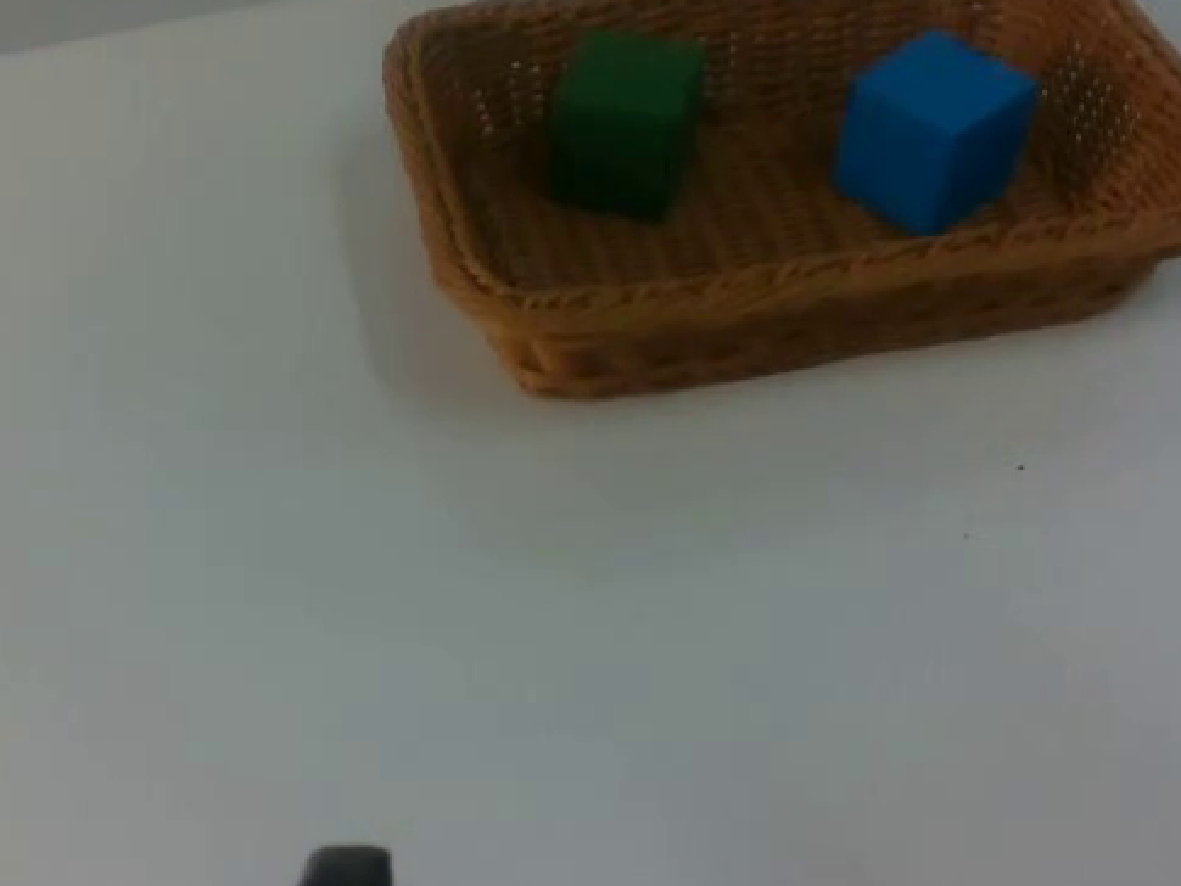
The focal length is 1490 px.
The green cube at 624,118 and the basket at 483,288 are 5 inches apart.
